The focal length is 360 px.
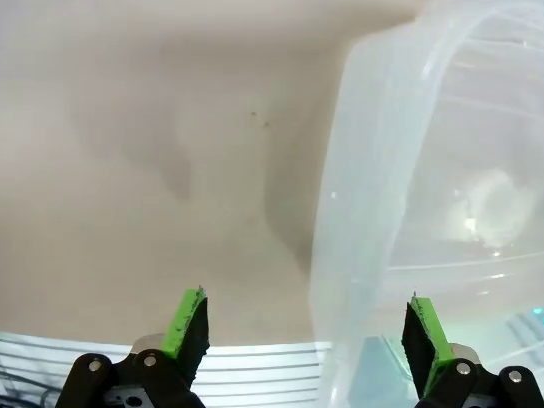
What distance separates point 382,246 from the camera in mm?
219

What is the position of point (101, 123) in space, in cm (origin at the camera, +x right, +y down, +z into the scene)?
(-8.3, -3.9, 16.1)

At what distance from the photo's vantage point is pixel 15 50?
0.135m

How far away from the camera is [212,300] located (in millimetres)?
217

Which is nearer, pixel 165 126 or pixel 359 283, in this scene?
pixel 165 126

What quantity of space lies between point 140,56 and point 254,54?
0.053 metres

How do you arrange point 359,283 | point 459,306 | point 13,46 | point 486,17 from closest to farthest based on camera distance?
point 13,46 < point 486,17 < point 359,283 < point 459,306

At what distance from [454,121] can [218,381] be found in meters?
0.444

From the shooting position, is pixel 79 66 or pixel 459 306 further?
pixel 459 306

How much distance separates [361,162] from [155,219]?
0.115 meters

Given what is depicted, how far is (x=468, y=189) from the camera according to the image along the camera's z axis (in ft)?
0.699

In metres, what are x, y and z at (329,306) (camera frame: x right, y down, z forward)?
(0.038, 0.068, 0.232)

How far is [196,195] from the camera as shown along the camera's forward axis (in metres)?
0.186

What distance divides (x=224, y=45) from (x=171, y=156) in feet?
0.196

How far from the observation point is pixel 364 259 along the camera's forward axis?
0.221 metres

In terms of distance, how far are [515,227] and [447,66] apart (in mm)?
146

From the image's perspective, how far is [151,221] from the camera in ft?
0.615

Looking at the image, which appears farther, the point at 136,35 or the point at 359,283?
the point at 359,283

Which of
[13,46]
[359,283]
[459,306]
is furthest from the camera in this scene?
[459,306]

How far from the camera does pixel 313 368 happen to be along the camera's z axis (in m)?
0.490

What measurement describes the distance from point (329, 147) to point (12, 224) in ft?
0.606

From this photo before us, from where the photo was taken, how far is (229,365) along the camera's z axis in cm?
45.4

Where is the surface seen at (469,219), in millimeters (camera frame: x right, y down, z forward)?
(136, 10, 224)
